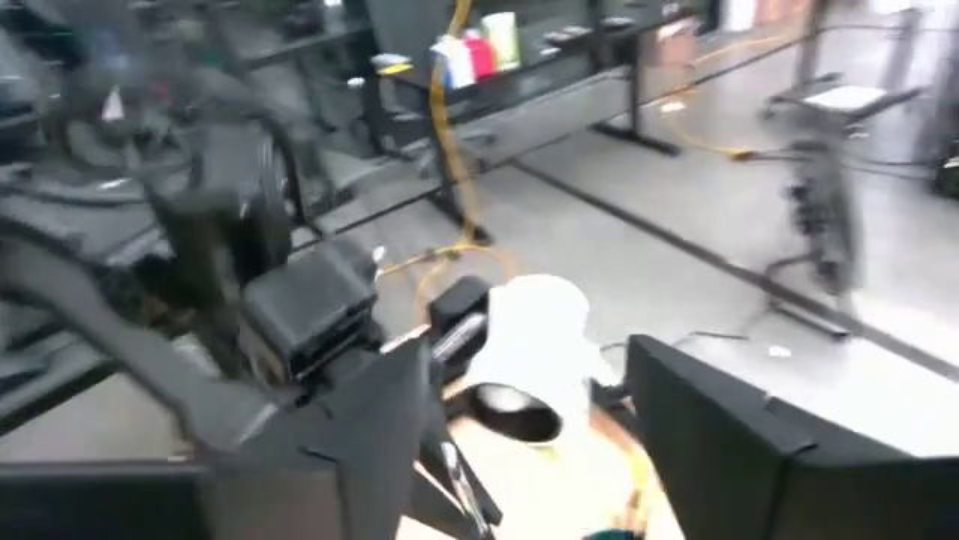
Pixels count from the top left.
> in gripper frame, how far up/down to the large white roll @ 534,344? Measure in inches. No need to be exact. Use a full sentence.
The up/down offset of the large white roll @ 534,344 from the tool axis, in gripper coordinates, is 7 in down.
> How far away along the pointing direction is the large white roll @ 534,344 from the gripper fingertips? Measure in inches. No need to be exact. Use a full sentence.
Projected onto the approach axis, the distance from the fingertips to the large white roll @ 534,344 comes to 13 in.
